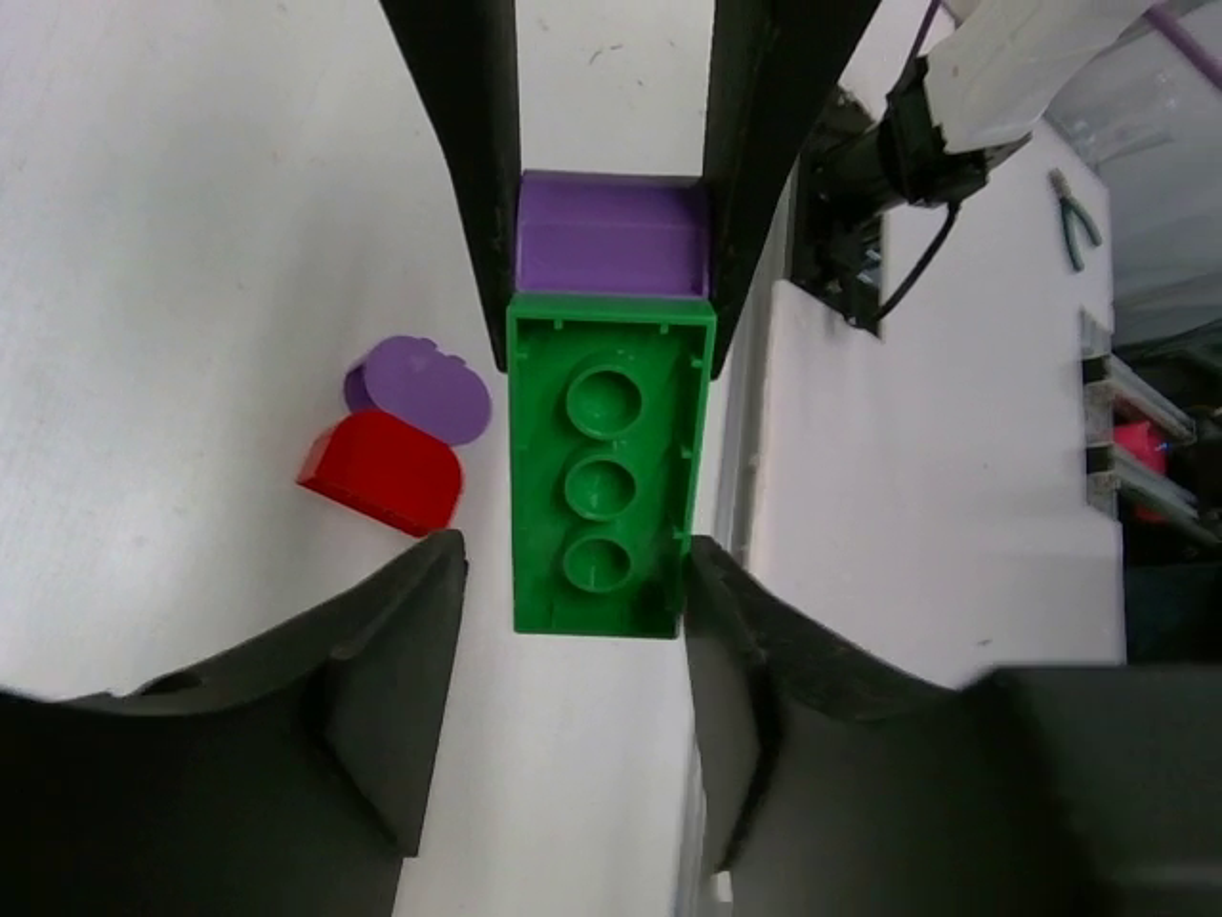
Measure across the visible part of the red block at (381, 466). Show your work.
Real size ≈ 6.5 cm
Opposite edges: (320, 438), (457, 502)
Apparent size = √((457 - 320)² + (502 - 438)²) = 151 px
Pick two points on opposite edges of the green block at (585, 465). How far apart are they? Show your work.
Real size ≈ 3.2 cm
Opposite edges: (512, 462), (697, 470)
Apparent size = √((697 - 512)² + (470 - 462)²) = 185 px
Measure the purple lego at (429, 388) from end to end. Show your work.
Real size ≈ 6.3 cm
Opposite edges: (358, 364), (490, 409)
Apparent size = √((490 - 358)² + (409 - 364)²) = 139 px
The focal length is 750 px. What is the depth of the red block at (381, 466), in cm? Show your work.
Depth = focal length · real size / apparent size = 750 · 6.5 / 151 = 32.3 cm
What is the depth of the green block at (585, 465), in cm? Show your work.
Depth = focal length · real size / apparent size = 750 · 3.2 / 185 = 13.0 cm
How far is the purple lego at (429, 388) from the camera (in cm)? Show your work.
Depth = focal length · real size / apparent size = 750 · 6.3 / 139 = 34.0 cm
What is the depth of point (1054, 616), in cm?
73.4
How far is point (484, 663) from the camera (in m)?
0.372
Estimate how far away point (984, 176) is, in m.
0.485
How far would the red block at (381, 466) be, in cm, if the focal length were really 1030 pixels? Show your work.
Depth = focal length · real size / apparent size = 1030 · 6.5 / 151 = 44.3 cm
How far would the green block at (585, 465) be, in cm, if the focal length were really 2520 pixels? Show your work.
Depth = focal length · real size / apparent size = 2520 · 3.2 / 185 = 43.6 cm
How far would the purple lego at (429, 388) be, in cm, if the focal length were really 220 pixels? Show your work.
Depth = focal length · real size / apparent size = 220 · 6.3 / 139 = 10.0 cm
